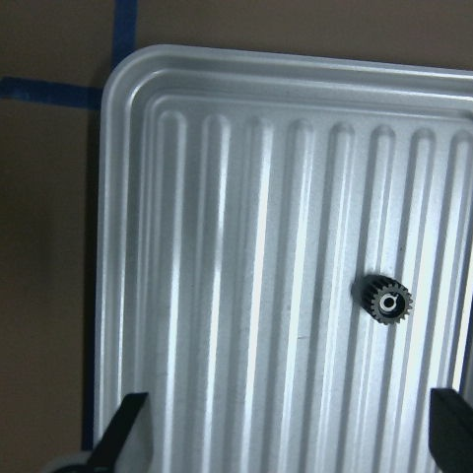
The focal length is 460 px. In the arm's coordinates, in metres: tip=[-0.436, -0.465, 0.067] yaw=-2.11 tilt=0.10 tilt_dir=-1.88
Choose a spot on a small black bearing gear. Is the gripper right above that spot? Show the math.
Small black bearing gear: at (385, 300)
Spot straight below the gripper: (264, 340)
Error right in the image: about 0.058 m
Error up in the image: about 0.020 m
Image right, in the arm's axes = (cos(yaw), sin(yaw)) = (cos(-2.11), sin(-2.11)) = (-0.513, -0.858)
Image up, in the arm's axes = (-sin(yaw), cos(yaw)) = (0.858, -0.513)
Move = error right * image right + error up * image up = 0.058 * (-0.513, -0.858) + 0.020 * (0.858, -0.513) = (-0.013, -0.060) m
New position = tip + move = (-0.436, -0.465) + (-0.013, -0.060) = (-0.449, -0.525) m
Length of the move = sqrt((-0.013)^2 + (-0.060)^2) = 0.061 m
Lined up (within 0.02 m)? 0.061 >= 0.02, so no
